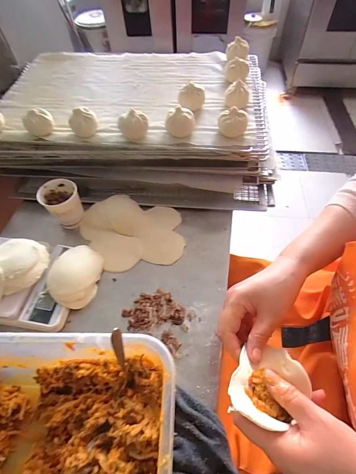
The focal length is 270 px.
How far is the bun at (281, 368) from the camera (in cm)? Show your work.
Opposite edges: (269, 346), (269, 431)
Real span: about 8.6 cm
Span in the image = 431 - 346 = 85 px
Depth = focal length * real span / span in the image = 270 * 8.6 / 85 = 27.3 cm
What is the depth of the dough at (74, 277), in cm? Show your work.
Opposite edges: (75, 246), (74, 309)
Real span: about 11.4 cm
Span in the image = sqrt((75 - 74)^2 + (309 - 246)^2) = 63 px
Depth = focal length * real span / span in the image = 270 * 11.4 / 63 = 48.9 cm
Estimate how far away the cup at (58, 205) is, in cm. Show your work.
Opposite edges: (41, 185), (79, 224)
Real span: about 11.1 cm
Span in the image = sqrt((79 - 41)^2 + (224 - 185)^2) = 54 px
Depth = focal length * real span / span in the image = 270 * 11.1 / 54 = 55.5 cm
